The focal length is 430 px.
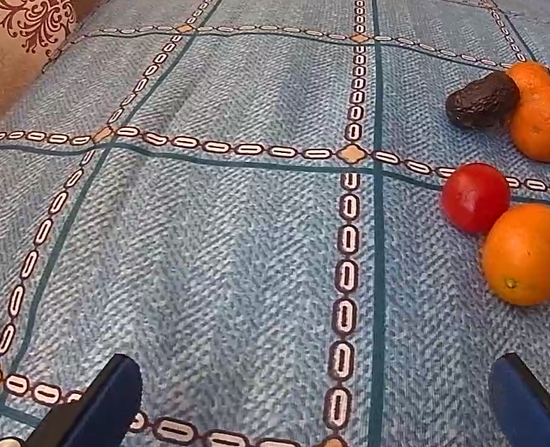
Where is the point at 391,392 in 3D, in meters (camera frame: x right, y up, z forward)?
(0.036, -0.053, 0.124)

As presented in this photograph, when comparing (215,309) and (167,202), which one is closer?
(215,309)

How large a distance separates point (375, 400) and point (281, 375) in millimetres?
31

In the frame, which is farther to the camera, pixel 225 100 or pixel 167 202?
pixel 225 100

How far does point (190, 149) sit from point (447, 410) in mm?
157

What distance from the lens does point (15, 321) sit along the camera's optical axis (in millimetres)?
143

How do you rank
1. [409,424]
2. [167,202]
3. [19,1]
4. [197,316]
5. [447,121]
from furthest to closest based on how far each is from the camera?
[19,1] > [447,121] > [167,202] > [197,316] > [409,424]

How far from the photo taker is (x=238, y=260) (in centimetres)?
15.9

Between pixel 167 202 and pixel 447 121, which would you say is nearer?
pixel 167 202

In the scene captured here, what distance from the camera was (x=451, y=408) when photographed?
4.68 inches

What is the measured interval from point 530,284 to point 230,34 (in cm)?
24.9

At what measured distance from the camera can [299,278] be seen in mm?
154

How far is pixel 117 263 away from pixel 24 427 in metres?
0.071

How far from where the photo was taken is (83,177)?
0.610 feet

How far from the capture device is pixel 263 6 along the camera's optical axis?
0.313 metres

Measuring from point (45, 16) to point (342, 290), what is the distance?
364 millimetres

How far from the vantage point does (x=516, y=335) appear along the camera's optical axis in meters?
0.137

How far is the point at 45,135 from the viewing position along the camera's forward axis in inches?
8.46

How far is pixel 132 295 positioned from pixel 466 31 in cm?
31.1

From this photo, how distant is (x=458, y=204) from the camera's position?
159 millimetres

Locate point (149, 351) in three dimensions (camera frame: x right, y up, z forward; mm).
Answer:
(-42, -42, 135)

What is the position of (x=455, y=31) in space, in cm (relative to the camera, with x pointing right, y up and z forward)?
(14.0, 15.5, 29.6)

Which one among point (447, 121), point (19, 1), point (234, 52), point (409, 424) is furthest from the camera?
point (19, 1)
